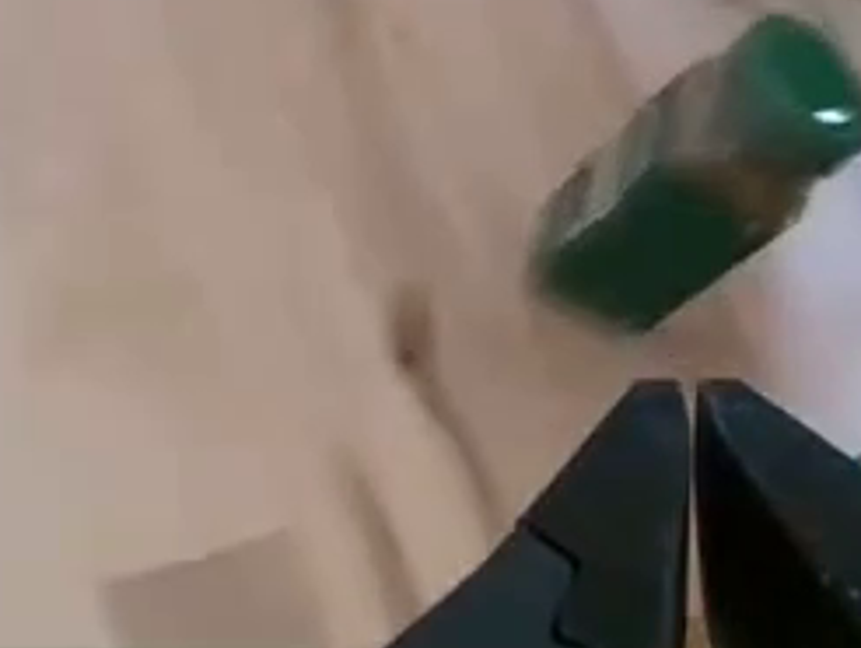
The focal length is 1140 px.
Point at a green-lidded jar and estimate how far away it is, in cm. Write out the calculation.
Location: (687, 190)
Edges: (567, 304), (837, 49)
Size in pixels = √((837 − 567)² + (304 − 49)²) = 371 px
Physical size ≈ 10.9 cm
Depth = focal length × physical size ÷ size in pixels = 1140 × 10.9 ÷ 371 = 33.5 cm
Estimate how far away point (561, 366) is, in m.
0.345
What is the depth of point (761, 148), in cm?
29.4
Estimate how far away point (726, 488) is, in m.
0.087
